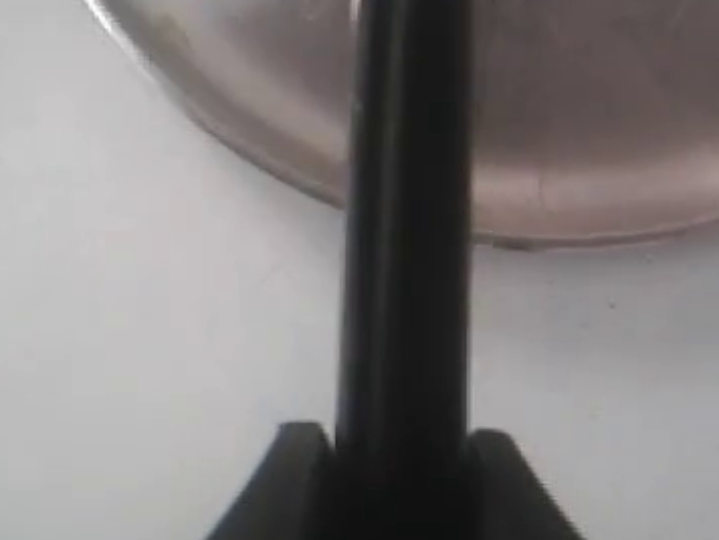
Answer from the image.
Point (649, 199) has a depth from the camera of 23.3 centimeters.
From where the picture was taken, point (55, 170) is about 26.2 centimeters away.
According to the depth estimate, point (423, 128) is 12.1 centimeters from the camera.
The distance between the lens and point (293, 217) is 25.0 centimeters.
